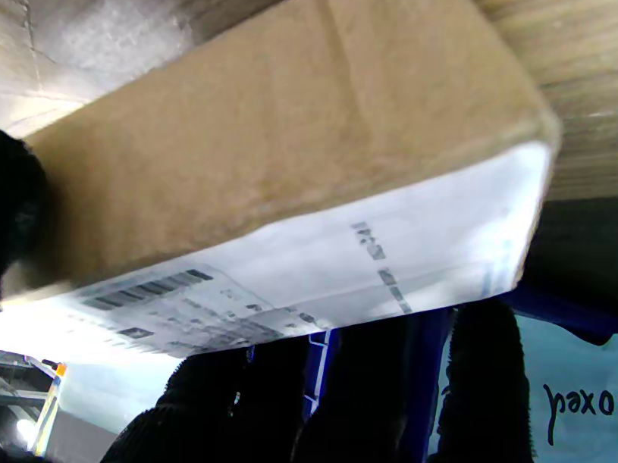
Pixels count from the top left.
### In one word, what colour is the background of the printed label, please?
White

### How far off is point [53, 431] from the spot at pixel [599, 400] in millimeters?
about 987 mm

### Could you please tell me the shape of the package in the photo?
A long rectangular box

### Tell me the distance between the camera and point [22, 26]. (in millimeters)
about 117 mm

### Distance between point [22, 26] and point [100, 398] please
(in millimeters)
about 875 mm

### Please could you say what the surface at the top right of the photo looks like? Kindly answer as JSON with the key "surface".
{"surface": "wood grain"}

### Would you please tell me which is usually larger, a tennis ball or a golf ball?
A tennis ball is larger than a golf ball.

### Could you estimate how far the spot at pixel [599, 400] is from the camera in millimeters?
about 242 mm

